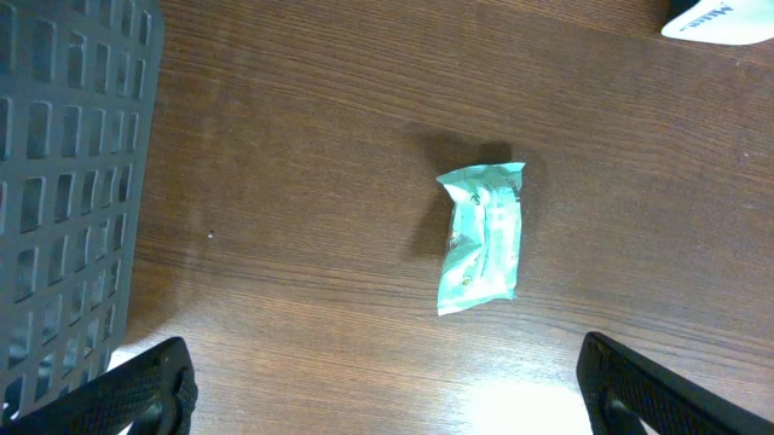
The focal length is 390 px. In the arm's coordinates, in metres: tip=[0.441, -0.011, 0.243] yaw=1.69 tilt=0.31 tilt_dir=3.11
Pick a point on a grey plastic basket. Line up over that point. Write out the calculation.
Grey plastic basket: pixel (79, 44)
Spot straight below the gripper: (373, 214)
Gap right in the image ~ -0.161 m
Gap up in the image ~ 0.108 m
Image right, in the arm's axes = (cos(yaw), sin(yaw)) = (cos(1.69), sin(1.69)) = (-0.119, 0.993)
Image up, in the arm's axes = (-sin(yaw), cos(yaw)) = (-0.993, -0.119)
Move = gap right * image right + gap up * image up = -0.161 * (-0.119, 0.993) + 0.108 * (-0.993, -0.119) = (-0.088, -0.173) m
Target = tip + move = (0.441, -0.011) + (-0.088, -0.173) = (0.353, -0.184) m
Length of the move = sqrt((-0.088)**2 + (-0.173)**2) = 0.194 m
Lined up before the move (within 0.02 m)? 0.194 >= 0.02, so no
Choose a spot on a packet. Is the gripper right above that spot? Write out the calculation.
Packet: pixel (481, 186)
Spot straight below the gripper: (373, 214)
Gap right in the image ~ 0.081 m
Gap up in the image ~ 0.029 m
Image right, in the arm's axes = (cos(yaw), sin(yaw)) = (cos(1.69), sin(1.69)) = (-0.119, 0.993)
Image up, in the arm's axes = (-sin(yaw), cos(yaw)) = (-0.993, -0.119)
Move = gap right * image right + gap up * image up = 0.081 * (-0.119, 0.993) + 0.029 * (-0.993, -0.119) = (-0.038, 0.077) m
Target = tip + move = (0.441, -0.011) + (-0.038, 0.077) = (0.403, 0.066) m
Length of the move = sqrt((-0.038)**2 + 0.077**2) = 0.086 m
Lined up (within 0.02 m)? 0.086 >= 0.02, so no
